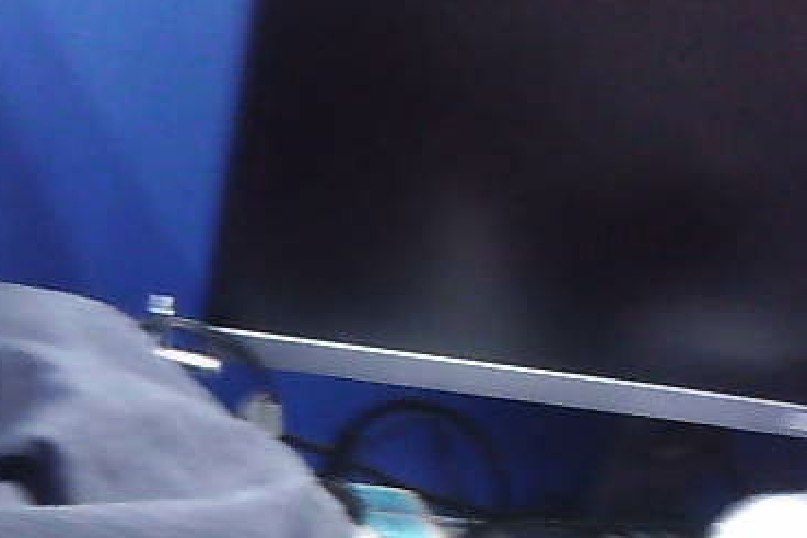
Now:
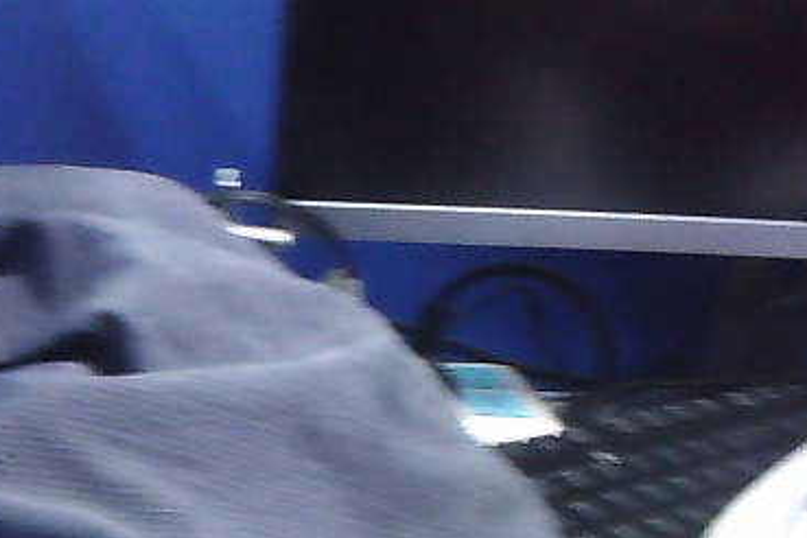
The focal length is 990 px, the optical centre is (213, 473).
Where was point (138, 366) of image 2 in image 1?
[67, 492]
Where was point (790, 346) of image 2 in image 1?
[667, 496]
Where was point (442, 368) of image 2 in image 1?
[351, 491]
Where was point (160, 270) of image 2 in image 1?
[94, 401]
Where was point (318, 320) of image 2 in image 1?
[240, 456]
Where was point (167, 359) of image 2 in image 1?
[95, 486]
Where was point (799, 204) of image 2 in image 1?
[678, 372]
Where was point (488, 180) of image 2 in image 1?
[402, 326]
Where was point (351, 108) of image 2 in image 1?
[281, 250]
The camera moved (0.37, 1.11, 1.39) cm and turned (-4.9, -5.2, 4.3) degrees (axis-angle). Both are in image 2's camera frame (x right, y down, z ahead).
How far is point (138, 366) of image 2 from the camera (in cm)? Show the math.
In image 1: (67, 492)
Lens distortion: small
Corrected for the turn = (67, 492) rotated by (4.9, 5.2, -4.3) degrees = (156, 415)
Shift in y = 415 − 366 = 49 px
Pixels from centre = 415 − 473 = -58 px
Depth = (focal length × move down − pixels from centre × move ahead) / shift = (990 × 1.11 − (-58) × 1.39) / 49 = (1098.9 − (-80.62)) / 49 = 1179.52 / 49 = 24.1 cm
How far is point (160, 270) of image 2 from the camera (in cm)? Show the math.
In image 1: (94, 401)
Lens distortion: small
Corrected for the turn = (94, 401) rotated by (4.9, 5.2, -4.3) degrees = (175, 322)
Shift in y = 322 − 270 = 52 px
Pixels from centre = 322 − 473 = -151 px
Depth = (focal length × move down − pixels from centre × move ahead) / shift = (990 × 1.11 − (-151) × 1.39) / 52 = (1098.9 − (-209.89)) / 52 = 1308.79 / 52 = 25.2 cm
